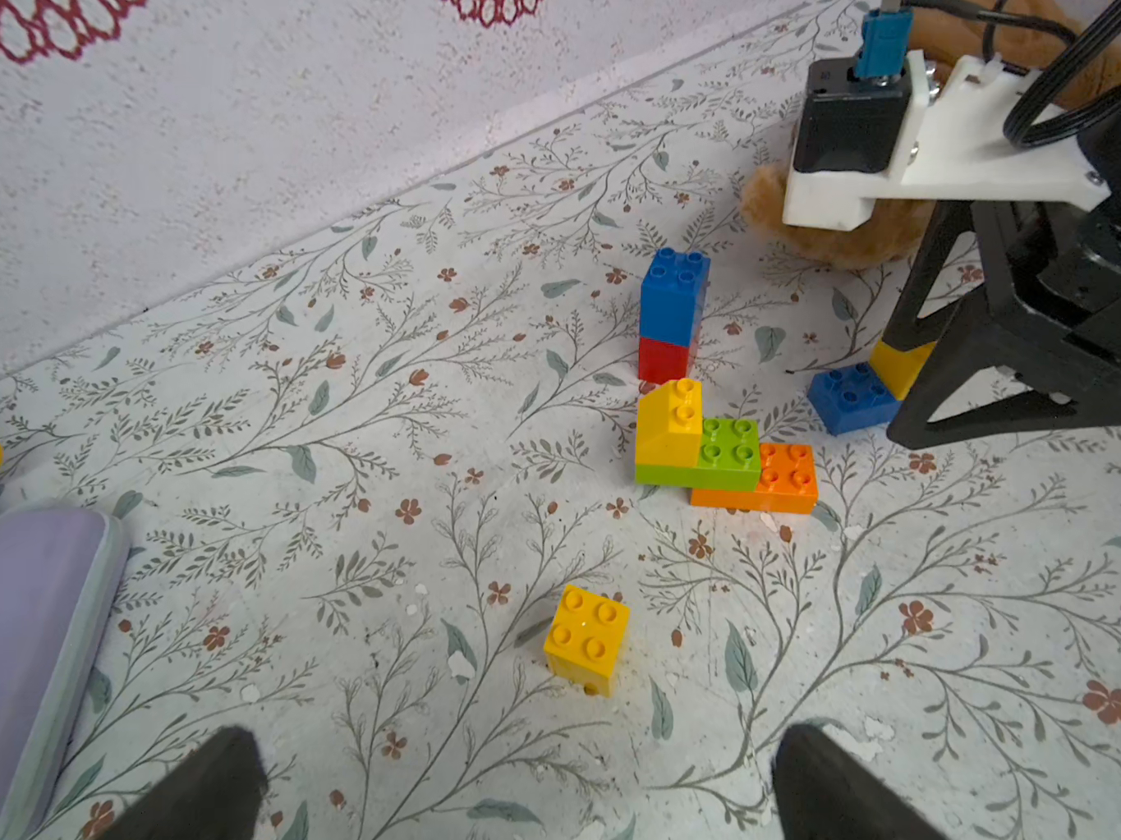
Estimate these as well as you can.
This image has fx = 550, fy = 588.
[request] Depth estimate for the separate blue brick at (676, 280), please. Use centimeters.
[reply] About 31.5 centimeters.
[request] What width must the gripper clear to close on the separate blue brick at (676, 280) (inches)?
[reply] About 1.4 inches.
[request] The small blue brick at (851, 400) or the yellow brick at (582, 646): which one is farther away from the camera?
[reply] The small blue brick.
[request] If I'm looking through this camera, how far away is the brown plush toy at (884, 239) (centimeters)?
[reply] About 34.6 centimeters.
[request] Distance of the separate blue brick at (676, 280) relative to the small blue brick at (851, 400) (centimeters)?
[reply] About 12.0 centimeters.
